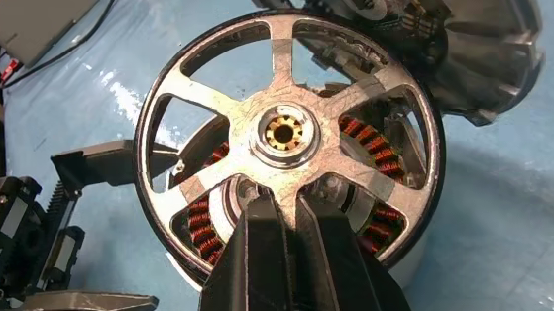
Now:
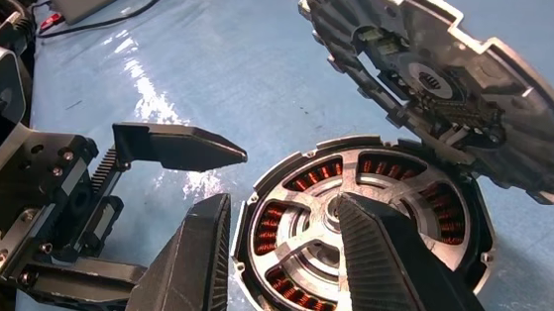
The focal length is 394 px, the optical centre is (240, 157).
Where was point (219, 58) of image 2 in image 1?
[162, 60]
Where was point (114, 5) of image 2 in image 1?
[66, 36]
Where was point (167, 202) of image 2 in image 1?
[130, 215]
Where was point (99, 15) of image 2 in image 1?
[54, 50]
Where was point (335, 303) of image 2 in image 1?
hidden
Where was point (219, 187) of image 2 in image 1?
hidden
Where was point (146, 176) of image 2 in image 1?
[109, 195]
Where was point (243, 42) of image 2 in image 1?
[182, 37]
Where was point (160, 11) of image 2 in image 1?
[106, 30]
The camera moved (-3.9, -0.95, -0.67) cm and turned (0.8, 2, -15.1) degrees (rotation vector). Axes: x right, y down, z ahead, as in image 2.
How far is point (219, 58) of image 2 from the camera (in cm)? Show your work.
Match in image 1: (162, 60)
Lens distortion: small
Without the rotation = (162, 60) rotated by (-0.8, -2, 15.1) degrees = (175, 46)
Shift in x = 175 - 219 = -44 px
Pixels from centre = 175 - 240 = -65 px
Depth = (focal length · move right - pixels from centre · move ahead) / shift = (394 · (-3.9) - (-65) · (-0.67)) / (-44) = (-1536.6 - 43.55) / (-44) = -1580.15 / (-44) = 35.9 cm
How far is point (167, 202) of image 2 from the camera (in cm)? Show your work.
Match in image 1: (130, 215)
Lens distortion: small
Without the rotation = (130, 215) rotated by (-0.8, -2, 15.1) degrees = (103, 188)
Shift in x = 103 - 167 = -64 px
Pixels from centre = 103 - 240 = -137 px
Depth = (focal length · move right - pixels from centre · move ahead) / shift = (394 · (-3.9) - (-137) · (-0.67)) / (-64) = (-1536.6 - 91.79) / (-64) = -1628.39 / (-64) = 25.4 cm
